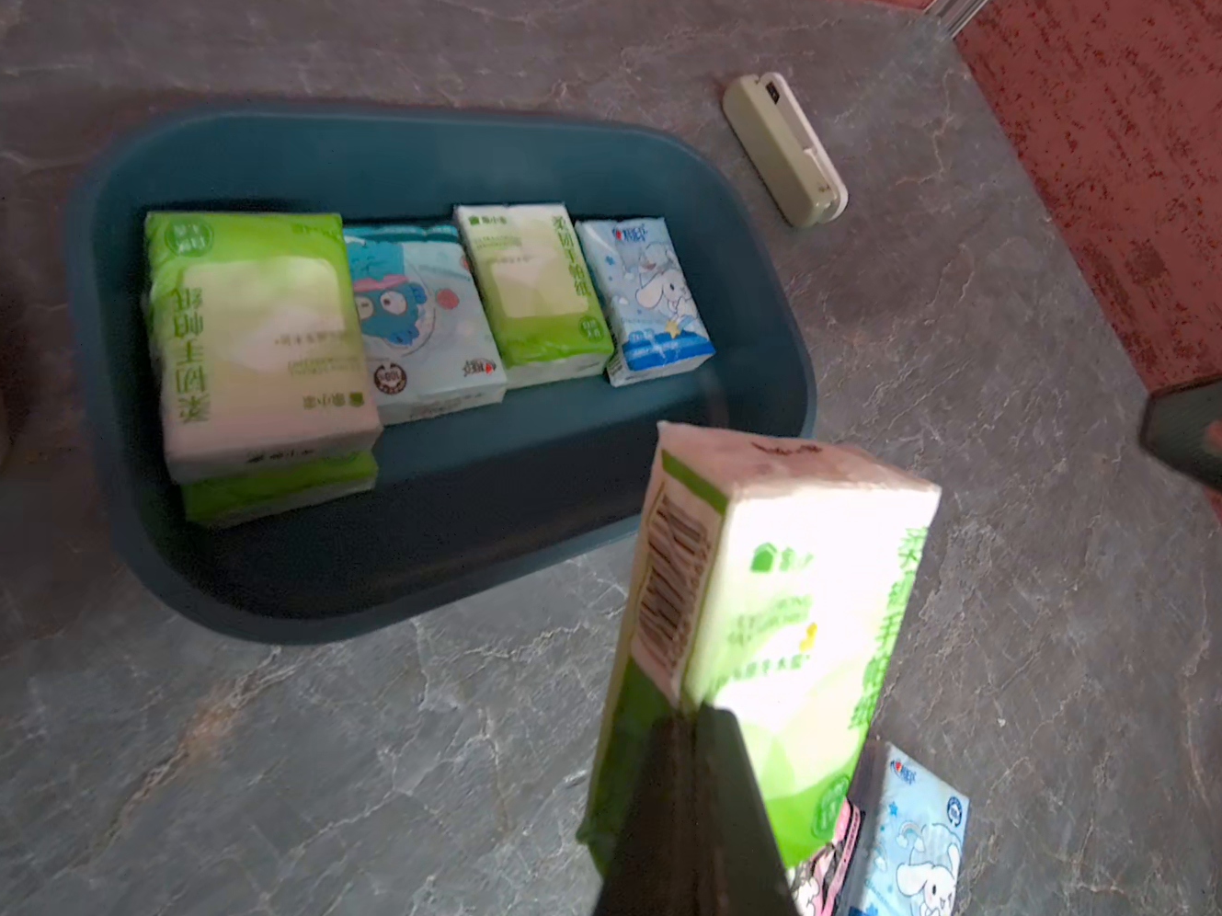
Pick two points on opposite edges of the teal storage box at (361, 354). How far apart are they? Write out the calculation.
Actual size ≈ 24.6 cm
Endpoints: (86, 411), (774, 271)
Apparent size = sqrt((774 - 86)^2 + (411 - 271)^2) = 702 px
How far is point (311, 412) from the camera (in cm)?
18.3
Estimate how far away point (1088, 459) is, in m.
0.50
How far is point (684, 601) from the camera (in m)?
0.09
